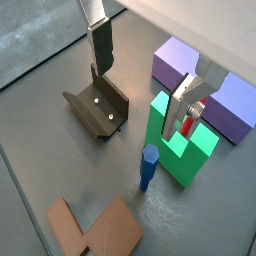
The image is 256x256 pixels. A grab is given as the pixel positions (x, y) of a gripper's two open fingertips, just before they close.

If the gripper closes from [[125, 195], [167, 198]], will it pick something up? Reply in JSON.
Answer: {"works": false, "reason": "misses"}

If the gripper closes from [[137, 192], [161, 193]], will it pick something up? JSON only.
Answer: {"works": false, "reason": "misses"}

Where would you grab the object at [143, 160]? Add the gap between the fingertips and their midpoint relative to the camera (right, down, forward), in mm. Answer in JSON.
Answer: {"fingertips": [[134, 160], [162, 172]], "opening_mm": 43, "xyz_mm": [34, 43, 230]}

